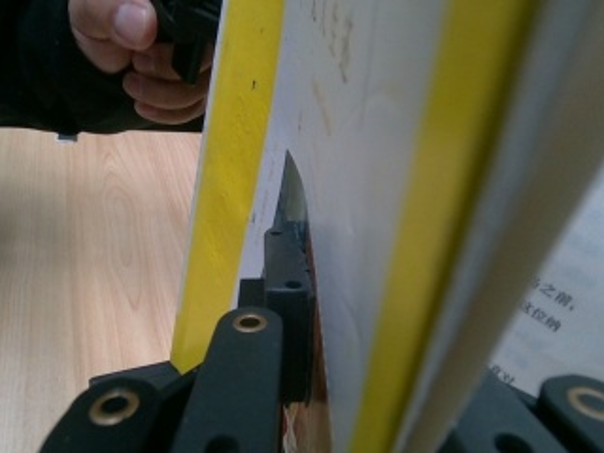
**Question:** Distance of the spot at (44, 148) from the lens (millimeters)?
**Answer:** I'd say 438 mm.

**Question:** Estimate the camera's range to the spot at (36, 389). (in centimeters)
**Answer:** Estimated at 22.5 cm.

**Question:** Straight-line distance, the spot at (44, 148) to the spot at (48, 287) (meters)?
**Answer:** 0.226 m

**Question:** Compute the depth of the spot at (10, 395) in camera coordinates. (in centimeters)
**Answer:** About 21.9 cm from the camera.

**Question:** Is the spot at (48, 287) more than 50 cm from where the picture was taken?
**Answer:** Nope.

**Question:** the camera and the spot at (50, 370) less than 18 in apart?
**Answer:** Yep.

